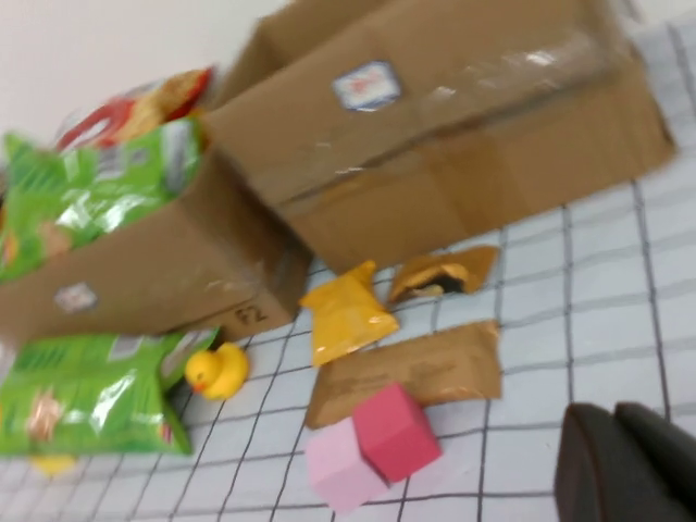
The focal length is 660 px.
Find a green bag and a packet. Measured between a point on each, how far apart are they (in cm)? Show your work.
Green bag: at (85, 394), depth ≈ 52.7 cm
Packet: at (351, 320), depth ≈ 48.1 cm
Difference across the image ≈ 22.0 cm
Depth difference = 52.7 − 48.1 = 4.6 cm
Total distance = √(difference across the image² + depth difference²) = √(22.0² + 4.6²) = 22.5 cm
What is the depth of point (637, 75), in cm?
41.1
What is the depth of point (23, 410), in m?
0.536
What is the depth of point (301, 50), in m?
0.581
